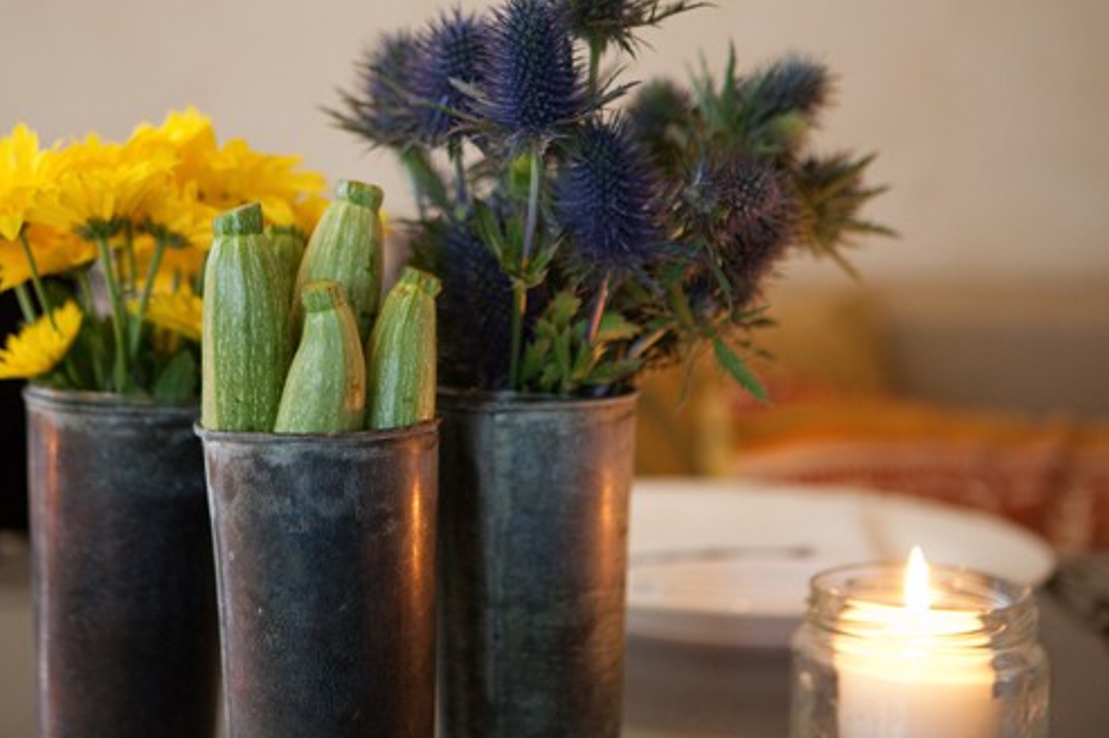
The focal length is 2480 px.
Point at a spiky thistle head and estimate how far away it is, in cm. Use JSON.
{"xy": [529, 70], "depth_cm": 92.9}
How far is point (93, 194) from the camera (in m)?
0.992
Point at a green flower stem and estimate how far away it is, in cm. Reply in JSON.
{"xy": [525, 262], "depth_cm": 97.6}
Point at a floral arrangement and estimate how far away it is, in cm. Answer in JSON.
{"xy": [599, 176], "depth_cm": 94.7}
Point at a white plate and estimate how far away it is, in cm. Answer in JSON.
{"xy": [786, 547], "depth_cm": 148.1}
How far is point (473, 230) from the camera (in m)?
1.013
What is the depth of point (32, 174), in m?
0.993
